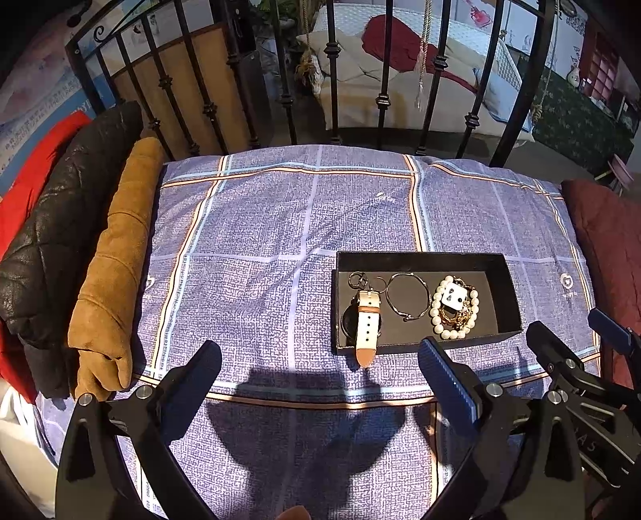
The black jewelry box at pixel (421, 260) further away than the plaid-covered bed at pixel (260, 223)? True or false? False.
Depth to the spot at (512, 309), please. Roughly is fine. 21 centimetres.
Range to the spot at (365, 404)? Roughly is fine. 20 centimetres.
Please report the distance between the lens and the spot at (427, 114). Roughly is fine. 46 centimetres.
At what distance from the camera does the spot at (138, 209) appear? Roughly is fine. 27 centimetres.
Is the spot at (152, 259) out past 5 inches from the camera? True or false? True.
